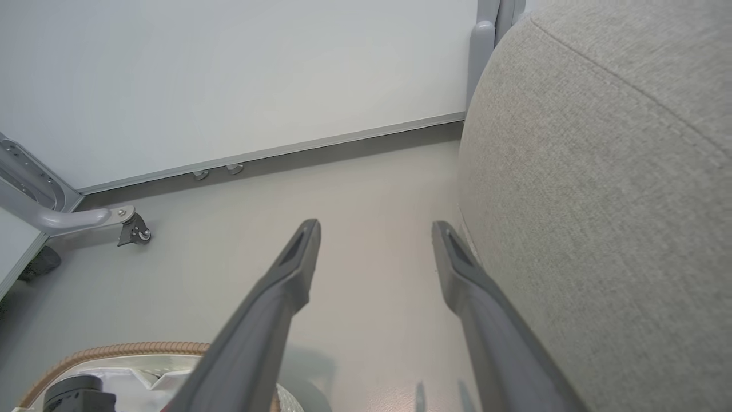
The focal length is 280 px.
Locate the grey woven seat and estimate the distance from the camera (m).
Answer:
(601, 172), 0.132 m

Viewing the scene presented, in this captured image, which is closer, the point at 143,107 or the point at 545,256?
the point at 545,256

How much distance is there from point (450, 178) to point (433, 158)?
0.225ft

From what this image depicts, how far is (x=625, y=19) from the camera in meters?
0.150

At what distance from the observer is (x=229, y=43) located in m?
0.449

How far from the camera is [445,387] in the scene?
0.334 m

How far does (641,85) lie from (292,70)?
1.565ft

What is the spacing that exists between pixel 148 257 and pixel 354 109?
0.519m

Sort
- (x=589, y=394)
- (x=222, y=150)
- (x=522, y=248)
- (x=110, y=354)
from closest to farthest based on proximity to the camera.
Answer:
(x=589, y=394)
(x=522, y=248)
(x=110, y=354)
(x=222, y=150)

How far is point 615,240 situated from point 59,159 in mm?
916

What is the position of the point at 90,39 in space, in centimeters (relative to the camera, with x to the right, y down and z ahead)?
(-44.1, -26.5, 42.4)

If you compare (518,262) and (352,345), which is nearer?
(518,262)

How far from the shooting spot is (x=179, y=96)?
0.507 metres

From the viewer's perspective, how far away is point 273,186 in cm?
64.0

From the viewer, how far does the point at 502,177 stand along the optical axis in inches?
8.24

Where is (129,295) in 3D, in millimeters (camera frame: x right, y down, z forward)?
(-444, 172, 514)

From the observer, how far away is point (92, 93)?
1.602 ft

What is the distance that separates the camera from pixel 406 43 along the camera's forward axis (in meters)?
0.466
